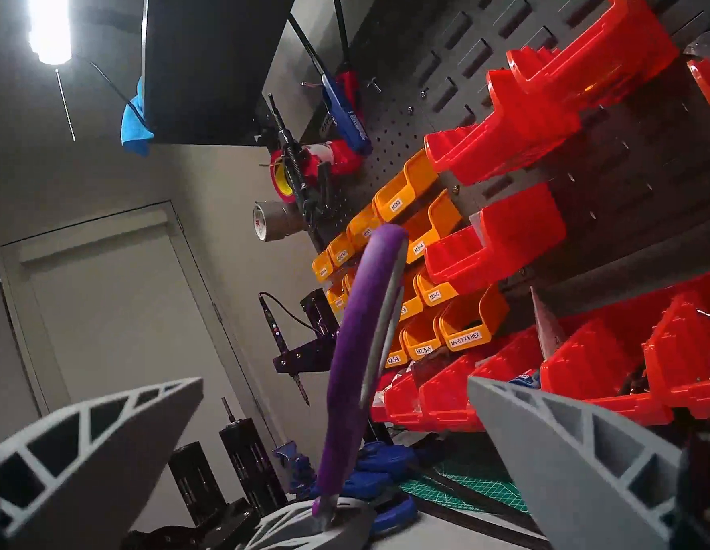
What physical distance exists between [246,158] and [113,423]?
1.552 m

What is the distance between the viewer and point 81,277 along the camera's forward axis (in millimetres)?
2095

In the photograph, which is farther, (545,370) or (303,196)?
(303,196)

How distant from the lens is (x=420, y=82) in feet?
1.922

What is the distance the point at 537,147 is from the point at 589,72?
0.379ft

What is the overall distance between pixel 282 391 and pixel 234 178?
1.122m

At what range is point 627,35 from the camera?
242 millimetres

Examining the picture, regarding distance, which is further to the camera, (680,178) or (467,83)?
(467,83)

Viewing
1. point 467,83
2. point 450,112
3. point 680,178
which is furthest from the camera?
point 450,112

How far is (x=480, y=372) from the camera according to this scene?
1.481 ft

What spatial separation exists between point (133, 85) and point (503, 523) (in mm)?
2527

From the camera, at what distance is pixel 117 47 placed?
1721mm

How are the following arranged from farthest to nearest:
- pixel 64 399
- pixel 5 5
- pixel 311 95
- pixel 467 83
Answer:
1. pixel 64 399
2. pixel 5 5
3. pixel 311 95
4. pixel 467 83

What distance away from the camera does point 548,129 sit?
353 millimetres

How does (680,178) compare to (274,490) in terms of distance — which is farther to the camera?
(274,490)

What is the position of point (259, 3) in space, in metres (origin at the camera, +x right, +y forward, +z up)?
(-0.183, 0.704, 0.533)

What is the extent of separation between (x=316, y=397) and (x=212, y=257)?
3.704 feet

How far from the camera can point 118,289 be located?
2.172m

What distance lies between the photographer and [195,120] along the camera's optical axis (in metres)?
0.925

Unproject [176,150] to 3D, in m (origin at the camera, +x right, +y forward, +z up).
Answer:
(-1.076, 2.253, 0.762)

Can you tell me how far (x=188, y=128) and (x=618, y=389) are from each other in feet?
3.297

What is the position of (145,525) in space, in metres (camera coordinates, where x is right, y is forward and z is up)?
(-1.079, 1.789, -1.309)

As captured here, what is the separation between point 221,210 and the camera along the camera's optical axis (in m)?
1.890
